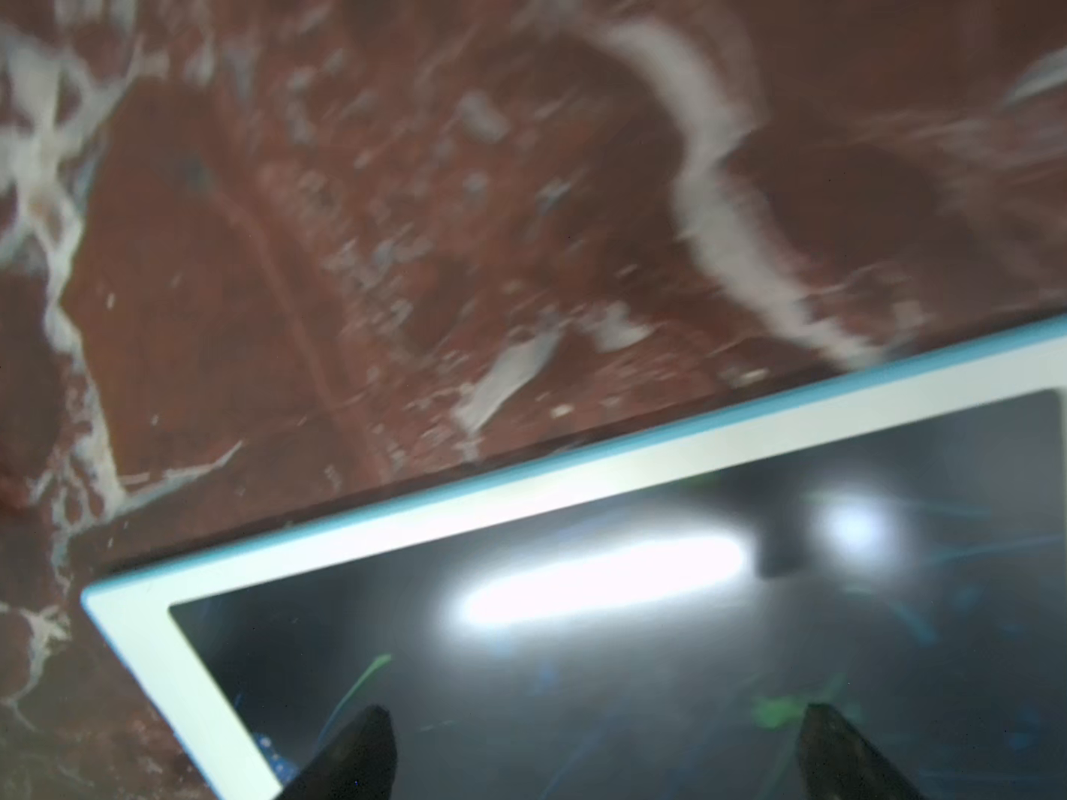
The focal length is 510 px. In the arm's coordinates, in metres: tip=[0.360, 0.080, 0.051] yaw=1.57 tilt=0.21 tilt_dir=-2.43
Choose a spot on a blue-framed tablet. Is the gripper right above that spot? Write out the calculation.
Blue-framed tablet: pixel (924, 542)
Where the gripper would land: (619, 601)
Gap right in the picture: about 0.070 m
Gap up in the picture: about 0.022 m
Picture right, in the arm's axes = (cos(yaw), sin(yaw)) = (cos(1.57), sin(1.57)) = (0.001, 1.000)
Picture up, in the arm's axes = (-sin(yaw), cos(yaw)) = (-1.000, 0.001)
Move = gap right * picture right + gap up * picture up = 0.070 * (0.001, 1.000) + 0.022 * (-1.000, 0.001) = (-0.022, 0.070) m
Target = tip + move = (0.360, 0.080) + (-0.022, 0.070) = (0.338, 0.150) m
Distance to move = sqrt((-0.022)^2 + 0.070^2) = 0.073 m
Lined up (within 0.02 m)? 0.073 >= 0.02, so no
